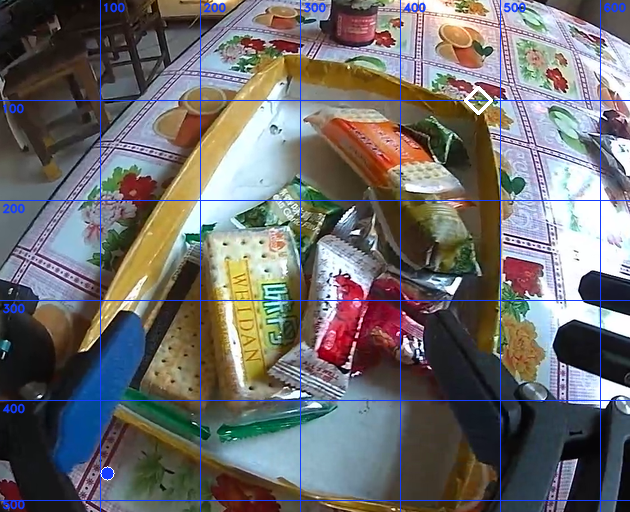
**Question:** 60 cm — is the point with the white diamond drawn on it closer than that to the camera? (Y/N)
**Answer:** Y

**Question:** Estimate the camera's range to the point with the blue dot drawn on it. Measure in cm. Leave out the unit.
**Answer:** 14.3

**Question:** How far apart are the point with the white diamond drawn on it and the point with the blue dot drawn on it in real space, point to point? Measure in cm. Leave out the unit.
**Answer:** 43.6

